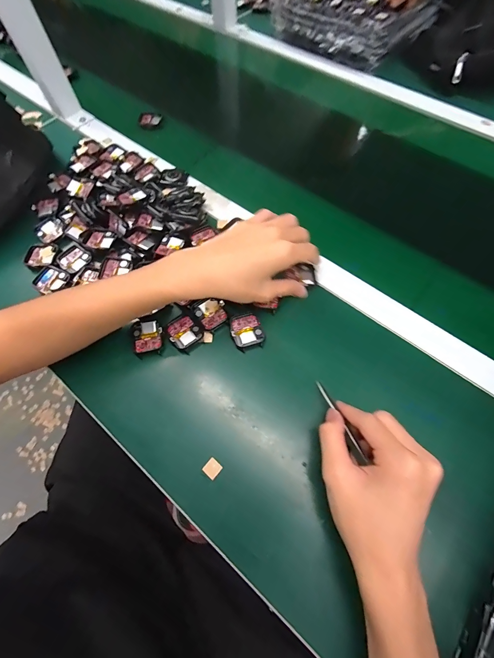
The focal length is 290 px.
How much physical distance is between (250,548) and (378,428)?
0.172 meters

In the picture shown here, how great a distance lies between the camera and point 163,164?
49.0 centimetres

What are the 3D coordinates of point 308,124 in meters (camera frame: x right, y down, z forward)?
(0.161, -0.538, 0.776)

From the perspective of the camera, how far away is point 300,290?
1.199ft

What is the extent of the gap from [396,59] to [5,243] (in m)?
0.859

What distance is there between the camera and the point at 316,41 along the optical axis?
2.043 ft

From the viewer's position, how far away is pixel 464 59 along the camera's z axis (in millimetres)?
534

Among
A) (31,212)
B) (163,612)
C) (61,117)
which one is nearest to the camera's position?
(163,612)

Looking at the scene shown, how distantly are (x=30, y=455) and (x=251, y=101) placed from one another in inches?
51.61

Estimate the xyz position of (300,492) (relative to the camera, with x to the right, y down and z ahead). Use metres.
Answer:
(0.053, 0.161, 0.290)

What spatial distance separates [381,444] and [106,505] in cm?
40.7

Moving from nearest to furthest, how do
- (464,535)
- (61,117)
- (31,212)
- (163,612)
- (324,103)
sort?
(464,535)
(163,612)
(31,212)
(61,117)
(324,103)

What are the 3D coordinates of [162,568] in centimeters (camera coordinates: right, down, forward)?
(-12.2, 34.6, 42.6)

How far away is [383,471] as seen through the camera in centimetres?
22.9

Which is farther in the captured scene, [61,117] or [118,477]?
[61,117]

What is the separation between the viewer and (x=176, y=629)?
1.277 ft

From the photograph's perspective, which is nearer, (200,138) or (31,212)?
(31,212)

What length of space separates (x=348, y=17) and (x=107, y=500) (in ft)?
3.141

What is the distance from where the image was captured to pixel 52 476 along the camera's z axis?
0.488 metres

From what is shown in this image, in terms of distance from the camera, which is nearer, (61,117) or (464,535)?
(464,535)

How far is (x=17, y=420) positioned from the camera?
1.060 meters

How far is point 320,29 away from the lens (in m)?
0.600

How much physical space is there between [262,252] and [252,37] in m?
0.711
